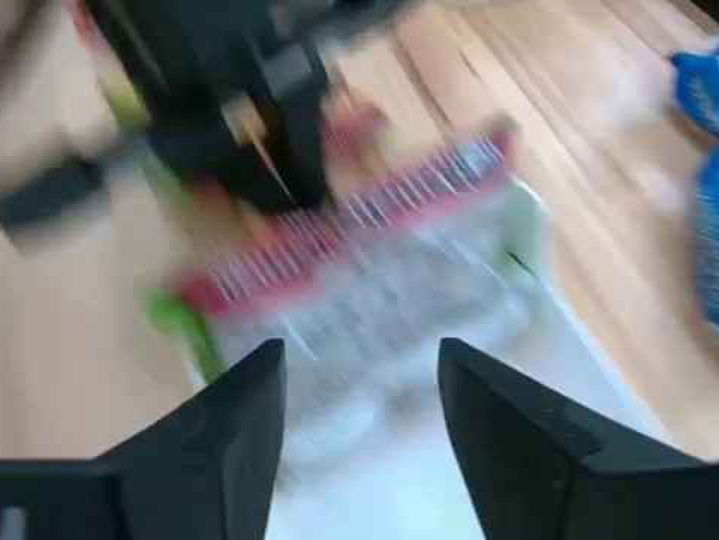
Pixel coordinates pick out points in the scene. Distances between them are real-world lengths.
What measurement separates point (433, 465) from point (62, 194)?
18.0 centimetres

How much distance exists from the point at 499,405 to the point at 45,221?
0.142 m

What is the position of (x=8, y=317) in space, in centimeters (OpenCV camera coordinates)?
(-17.5, 2.4, 22.7)

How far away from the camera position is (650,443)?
0.065 meters

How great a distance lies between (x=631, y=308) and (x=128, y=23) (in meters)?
0.262

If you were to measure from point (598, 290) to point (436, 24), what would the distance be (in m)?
0.233

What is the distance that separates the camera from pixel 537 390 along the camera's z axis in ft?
0.265

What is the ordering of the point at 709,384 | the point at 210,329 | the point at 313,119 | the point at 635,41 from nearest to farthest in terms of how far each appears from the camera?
1. the point at 210,329
2. the point at 313,119
3. the point at 709,384
4. the point at 635,41

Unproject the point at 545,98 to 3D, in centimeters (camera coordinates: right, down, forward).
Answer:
(12.6, -11.6, 34.0)

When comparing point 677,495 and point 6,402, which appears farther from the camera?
point 6,402

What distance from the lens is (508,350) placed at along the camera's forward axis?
0.244m

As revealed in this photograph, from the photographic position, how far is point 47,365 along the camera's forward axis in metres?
0.218

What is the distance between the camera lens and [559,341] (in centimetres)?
25.0

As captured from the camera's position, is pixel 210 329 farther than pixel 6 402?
No

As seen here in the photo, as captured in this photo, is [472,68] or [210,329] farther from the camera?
[472,68]

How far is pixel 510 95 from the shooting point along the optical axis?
33.9cm

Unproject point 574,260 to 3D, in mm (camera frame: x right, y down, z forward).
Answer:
(117, -5, 275)

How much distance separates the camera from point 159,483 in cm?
4.0

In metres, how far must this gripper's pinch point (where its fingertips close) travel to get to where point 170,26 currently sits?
0.116

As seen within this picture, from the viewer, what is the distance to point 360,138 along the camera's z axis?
12.02 inches

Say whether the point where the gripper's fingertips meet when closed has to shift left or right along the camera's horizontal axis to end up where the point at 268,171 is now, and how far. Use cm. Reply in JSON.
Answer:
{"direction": "left", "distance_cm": 3.6}

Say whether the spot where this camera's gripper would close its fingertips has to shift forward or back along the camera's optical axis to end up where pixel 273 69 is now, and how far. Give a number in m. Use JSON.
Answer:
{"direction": "forward", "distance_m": 0.054}

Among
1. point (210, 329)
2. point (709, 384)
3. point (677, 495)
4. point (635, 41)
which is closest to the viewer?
point (677, 495)

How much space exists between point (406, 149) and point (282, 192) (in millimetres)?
143

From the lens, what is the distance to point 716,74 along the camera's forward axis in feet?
1.007

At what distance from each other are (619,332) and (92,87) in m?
0.355

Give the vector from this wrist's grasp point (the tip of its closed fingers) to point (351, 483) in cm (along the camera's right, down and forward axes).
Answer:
(-0.5, 7.2, 9.7)
